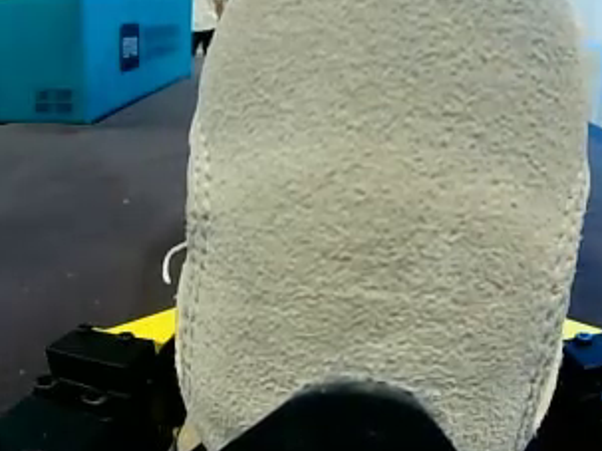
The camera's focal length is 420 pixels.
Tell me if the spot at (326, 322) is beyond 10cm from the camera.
No.
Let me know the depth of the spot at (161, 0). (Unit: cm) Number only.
50.3
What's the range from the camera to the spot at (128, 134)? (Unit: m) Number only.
0.360
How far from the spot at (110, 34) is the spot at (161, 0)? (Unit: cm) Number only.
16.0
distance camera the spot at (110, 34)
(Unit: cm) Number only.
38.6
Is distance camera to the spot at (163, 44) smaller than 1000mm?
Yes.
